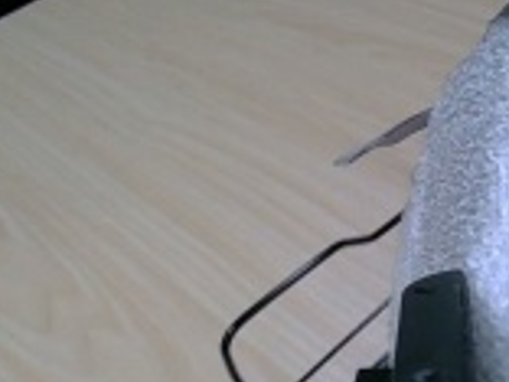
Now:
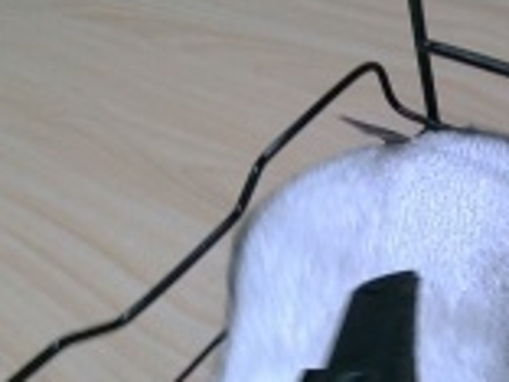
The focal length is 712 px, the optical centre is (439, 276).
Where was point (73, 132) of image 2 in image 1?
[286, 114]
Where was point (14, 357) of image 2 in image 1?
[256, 272]
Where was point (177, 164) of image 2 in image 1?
[373, 144]
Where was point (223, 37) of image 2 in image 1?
[403, 49]
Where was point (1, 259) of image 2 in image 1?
[239, 203]
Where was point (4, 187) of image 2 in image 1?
[236, 151]
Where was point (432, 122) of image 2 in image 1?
out of view
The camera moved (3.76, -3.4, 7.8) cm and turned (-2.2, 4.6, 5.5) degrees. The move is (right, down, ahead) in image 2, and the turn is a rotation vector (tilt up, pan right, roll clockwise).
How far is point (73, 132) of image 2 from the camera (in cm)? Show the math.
Same point in image 1: (286, 114)
Lens distortion: small
Corrected for the turn = (286, 114) rotated by (2.2, -4.6, -5.5) degrees = (207, 100)
Disparity in x = 207 - 73 = 134 px
Pixels from centre = 207 - 439 = -232 px
Depth = (focal length · move right - pixels from centre · move ahead) / disparity = (712 · 3.76 - (-232) · 7.8) / 134 = (2677.12 - (-1809.6)) / 134 = 4486.72 / 134 = 33.5 cm
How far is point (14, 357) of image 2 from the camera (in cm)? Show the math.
Same point in image 1: (256, 272)
Lens distortion: small
Corrected for the turn = (256, 272) rotated by (2.2, -4.6, -5.5) degrees = (193, 265)
Disparity in x = 193 - 14 = 179 px
Pixels from centre = 193 - 439 = -246 px
Depth = (focal length · move right - pixels from centre · move ahead) / disparity = (712 · 3.76 - (-246) · 7.8) / 179 = (2677.12 - (-1918.8)) / 179 = 4595.92 / 179 = 25.7 cm
